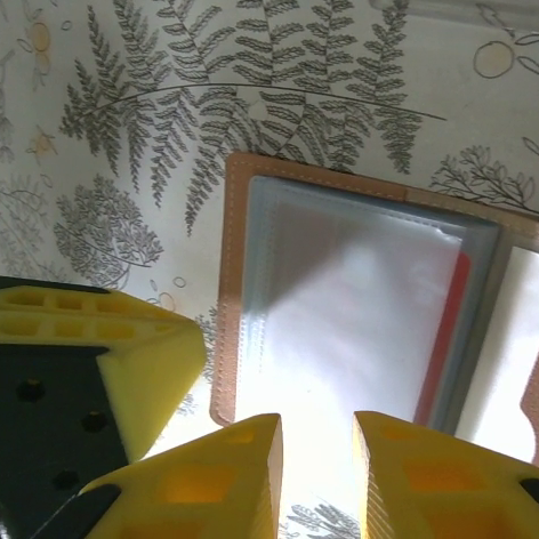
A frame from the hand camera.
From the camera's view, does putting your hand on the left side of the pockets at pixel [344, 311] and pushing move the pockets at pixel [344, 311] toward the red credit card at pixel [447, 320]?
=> Yes.
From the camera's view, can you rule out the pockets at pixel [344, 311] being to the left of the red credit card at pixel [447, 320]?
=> No.
